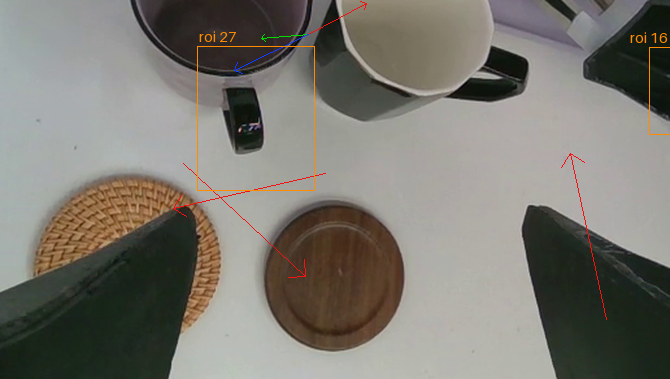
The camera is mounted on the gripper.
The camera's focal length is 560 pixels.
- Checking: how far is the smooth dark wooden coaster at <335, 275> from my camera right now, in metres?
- ~0.357 m
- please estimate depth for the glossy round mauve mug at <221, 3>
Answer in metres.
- ~0.352 m
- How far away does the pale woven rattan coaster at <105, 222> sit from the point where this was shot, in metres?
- ~0.329 m
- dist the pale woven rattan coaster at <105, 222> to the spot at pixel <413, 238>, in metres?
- ~0.191 m
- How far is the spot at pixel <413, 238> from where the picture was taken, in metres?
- ~0.376 m
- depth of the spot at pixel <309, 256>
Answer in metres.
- ~0.354 m
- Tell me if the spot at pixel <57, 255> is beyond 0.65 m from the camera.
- No
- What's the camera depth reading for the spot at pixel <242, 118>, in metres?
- ~0.280 m
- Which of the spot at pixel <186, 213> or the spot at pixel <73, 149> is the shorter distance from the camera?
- The spot at pixel <186, 213>
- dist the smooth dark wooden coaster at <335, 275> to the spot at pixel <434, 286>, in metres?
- ~0.070 m
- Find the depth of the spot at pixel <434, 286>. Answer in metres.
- ~0.377 m
